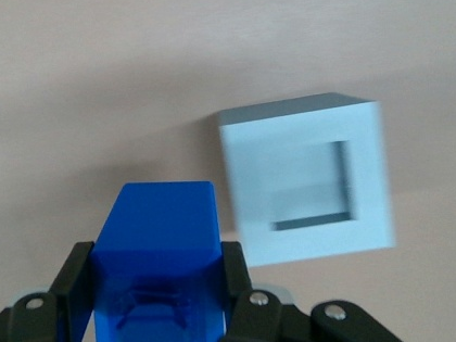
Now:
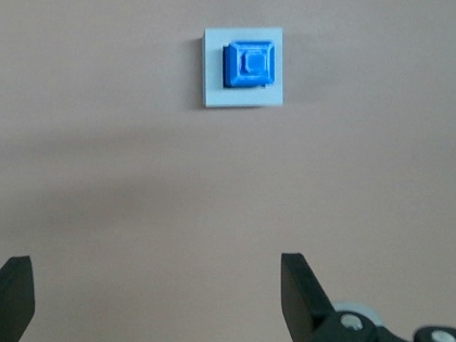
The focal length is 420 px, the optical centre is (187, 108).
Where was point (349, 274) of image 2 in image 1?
out of view
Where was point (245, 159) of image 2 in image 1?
[325, 296]
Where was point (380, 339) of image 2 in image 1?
on the gripper
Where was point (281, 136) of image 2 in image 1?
[379, 250]
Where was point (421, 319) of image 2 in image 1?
out of view
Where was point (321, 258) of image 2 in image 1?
out of view
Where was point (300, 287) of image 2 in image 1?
on the gripper
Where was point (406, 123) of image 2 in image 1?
out of view
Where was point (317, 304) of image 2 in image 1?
on the gripper
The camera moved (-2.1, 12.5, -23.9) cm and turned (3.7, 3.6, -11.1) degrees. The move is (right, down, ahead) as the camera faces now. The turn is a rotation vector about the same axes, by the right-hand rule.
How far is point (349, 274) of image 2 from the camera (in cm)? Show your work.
Match in image 1: out of view, so can't triangulate
Estimated depth ≈ 58.4 cm
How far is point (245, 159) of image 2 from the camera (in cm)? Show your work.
Match in image 1: (325, 296)
Lens distortion: small
Without the rotation = (325, 296) rotated by (-3.7, -3.6, 11.1) degrees = (259, 347)
Shift in y = 347 - 159 = 188 px
Pixels from centre = 347 - 108 = 239 px
Depth = (focal length × move down - pixels from centre × move ahead) / shift = (420 × 12.5 - 239 × (-23.9)) / 188 = (5250 - (-5712.1)) / 188 = 10962.1 / 188 = 58.3 cm
